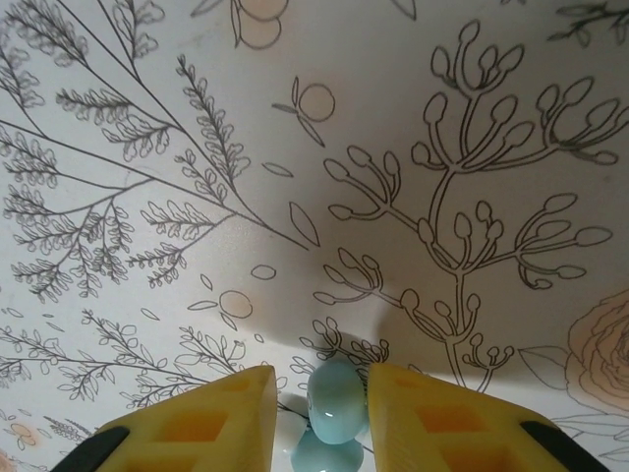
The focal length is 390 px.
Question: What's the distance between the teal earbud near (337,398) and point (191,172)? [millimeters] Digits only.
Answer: 62

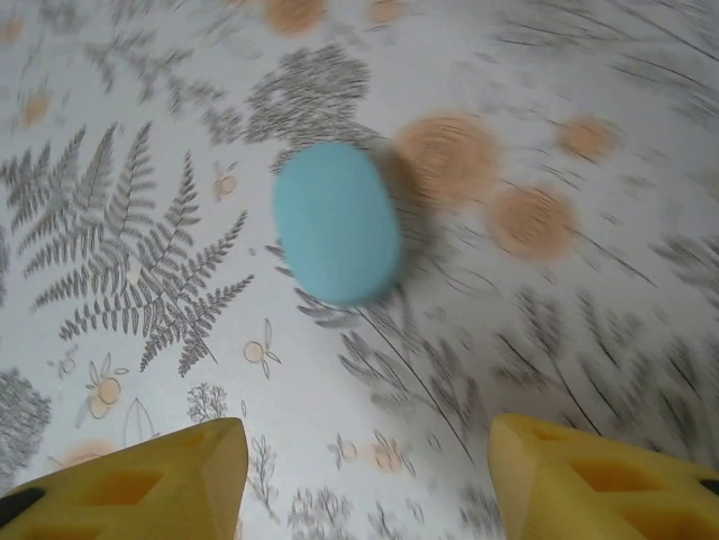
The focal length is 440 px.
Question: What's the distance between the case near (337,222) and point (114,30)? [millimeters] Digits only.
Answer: 180

